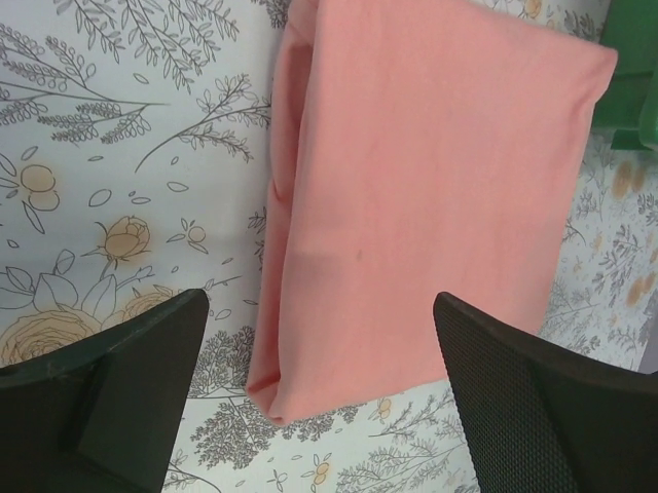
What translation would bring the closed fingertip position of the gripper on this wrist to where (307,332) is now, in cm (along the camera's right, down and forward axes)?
(-0.5, 2.0, 3.9)

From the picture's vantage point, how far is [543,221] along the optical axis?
281 millimetres

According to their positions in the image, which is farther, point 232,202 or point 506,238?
point 506,238

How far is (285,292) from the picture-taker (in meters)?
0.181

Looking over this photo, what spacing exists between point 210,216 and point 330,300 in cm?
6.9

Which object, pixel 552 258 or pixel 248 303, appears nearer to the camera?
pixel 248 303

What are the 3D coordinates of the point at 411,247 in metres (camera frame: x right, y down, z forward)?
(0.049, -0.002, 0.220)

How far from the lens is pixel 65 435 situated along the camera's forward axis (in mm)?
71

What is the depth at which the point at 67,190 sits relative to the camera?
15.3 cm

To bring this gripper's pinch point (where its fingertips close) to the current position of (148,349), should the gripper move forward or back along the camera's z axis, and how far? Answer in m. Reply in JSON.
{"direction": "back", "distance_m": 0.047}

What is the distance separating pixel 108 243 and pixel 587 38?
1.209ft

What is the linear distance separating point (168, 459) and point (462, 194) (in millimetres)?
196

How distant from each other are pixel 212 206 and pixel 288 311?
59 mm

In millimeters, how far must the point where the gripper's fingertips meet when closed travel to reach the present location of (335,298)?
47

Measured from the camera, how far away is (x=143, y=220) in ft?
0.561

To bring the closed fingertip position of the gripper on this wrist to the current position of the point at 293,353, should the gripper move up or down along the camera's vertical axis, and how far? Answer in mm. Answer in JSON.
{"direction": "down", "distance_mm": 30}

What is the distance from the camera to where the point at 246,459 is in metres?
0.234

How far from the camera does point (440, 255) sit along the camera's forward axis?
0.234 m

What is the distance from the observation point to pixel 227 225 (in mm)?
192

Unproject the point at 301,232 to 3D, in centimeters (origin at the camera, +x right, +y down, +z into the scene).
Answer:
(-0.8, -0.8, 17.8)

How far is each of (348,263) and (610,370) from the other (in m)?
0.127

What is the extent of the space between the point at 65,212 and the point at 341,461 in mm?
235

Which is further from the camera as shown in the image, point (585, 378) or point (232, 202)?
point (232, 202)

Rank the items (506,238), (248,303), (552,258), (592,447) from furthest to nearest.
1. (552,258)
2. (506,238)
3. (248,303)
4. (592,447)

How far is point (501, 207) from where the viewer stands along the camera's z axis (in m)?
0.255

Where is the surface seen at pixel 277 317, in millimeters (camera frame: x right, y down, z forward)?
(-22, 34, 203)

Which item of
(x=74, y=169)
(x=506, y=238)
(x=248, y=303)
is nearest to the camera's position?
(x=74, y=169)
